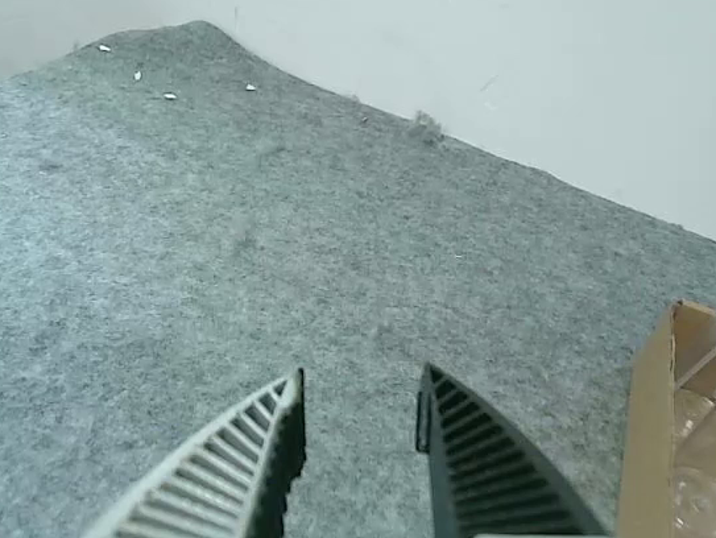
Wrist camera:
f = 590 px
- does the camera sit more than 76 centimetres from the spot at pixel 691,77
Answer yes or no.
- no
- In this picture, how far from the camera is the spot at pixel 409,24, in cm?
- 48.2 centimetres
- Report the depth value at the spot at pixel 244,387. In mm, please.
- 253 millimetres
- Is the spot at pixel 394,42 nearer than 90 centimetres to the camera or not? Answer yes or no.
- yes
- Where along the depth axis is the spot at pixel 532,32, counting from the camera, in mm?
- 458 millimetres
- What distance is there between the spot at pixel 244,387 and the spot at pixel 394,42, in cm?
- 34.0 centimetres
